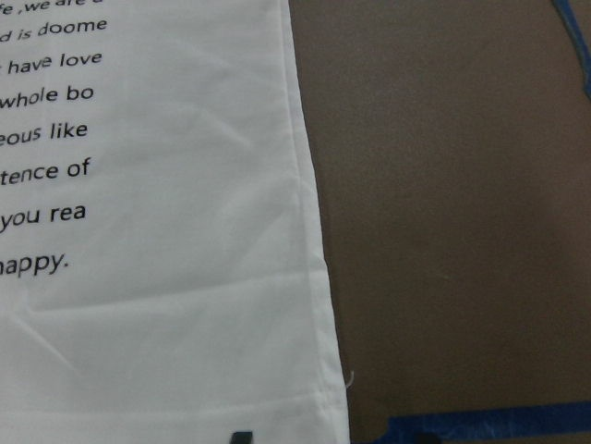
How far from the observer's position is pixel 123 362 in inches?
6.63

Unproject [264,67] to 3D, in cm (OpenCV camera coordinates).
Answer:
(-1.6, -7.7, 21.7)

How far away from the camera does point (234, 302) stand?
173mm

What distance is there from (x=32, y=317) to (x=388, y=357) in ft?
0.479

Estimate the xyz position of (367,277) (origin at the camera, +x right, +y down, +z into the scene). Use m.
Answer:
(0.029, 0.024, 0.176)

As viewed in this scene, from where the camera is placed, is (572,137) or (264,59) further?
(264,59)

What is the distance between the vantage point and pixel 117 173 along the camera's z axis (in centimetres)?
20.0

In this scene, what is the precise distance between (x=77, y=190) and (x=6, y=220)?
0.114ft

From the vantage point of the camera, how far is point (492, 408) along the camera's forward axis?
6.14 inches

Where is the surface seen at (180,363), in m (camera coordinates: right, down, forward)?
(-0.045, 0.056, 0.166)

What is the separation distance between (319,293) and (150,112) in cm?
12.2

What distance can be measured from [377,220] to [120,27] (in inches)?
6.89

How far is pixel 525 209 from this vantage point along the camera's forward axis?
0.183m

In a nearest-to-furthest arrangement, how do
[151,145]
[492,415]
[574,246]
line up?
[492,415], [574,246], [151,145]

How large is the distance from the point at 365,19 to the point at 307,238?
12.7cm

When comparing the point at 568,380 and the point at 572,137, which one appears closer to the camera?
the point at 568,380

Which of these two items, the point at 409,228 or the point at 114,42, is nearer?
the point at 409,228

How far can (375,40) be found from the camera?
221mm

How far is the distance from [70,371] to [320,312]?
0.102 metres

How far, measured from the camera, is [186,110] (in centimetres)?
21.0

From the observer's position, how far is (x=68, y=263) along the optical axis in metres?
0.185

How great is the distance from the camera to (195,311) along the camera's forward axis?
0.568ft

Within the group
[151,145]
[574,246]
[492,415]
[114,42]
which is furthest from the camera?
[114,42]
